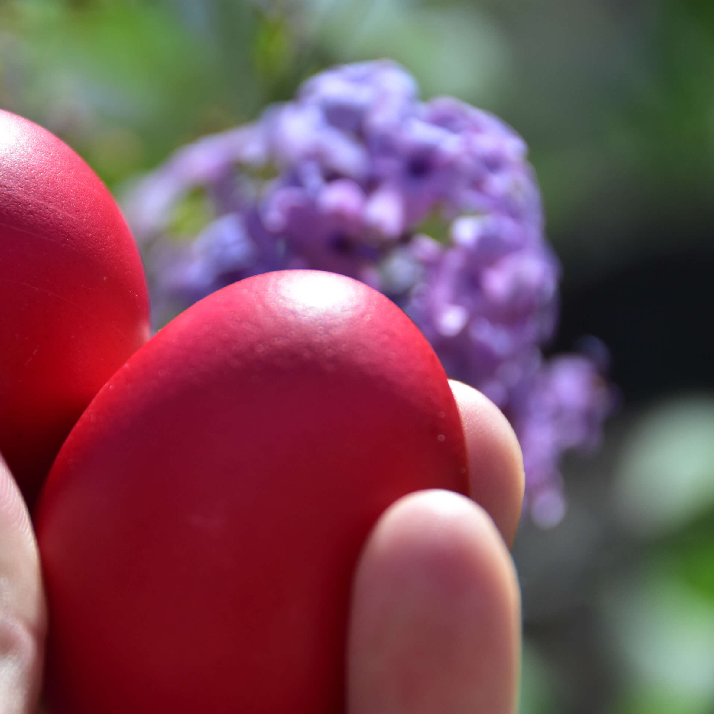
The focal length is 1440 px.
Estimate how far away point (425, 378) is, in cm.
15.0
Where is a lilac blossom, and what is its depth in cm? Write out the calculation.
Pixel: (387, 237)
Endpoints: (202, 138), (601, 369)
Size in the image = √((601 − 202)² + (369 − 138)²) = 461 px
True size ≈ 6.4 cm
Depth = focal length × true size / size in the image = 1440 × 6.4 / 461 = 20.0 cm
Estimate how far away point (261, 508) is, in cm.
14.4
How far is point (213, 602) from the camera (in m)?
0.145
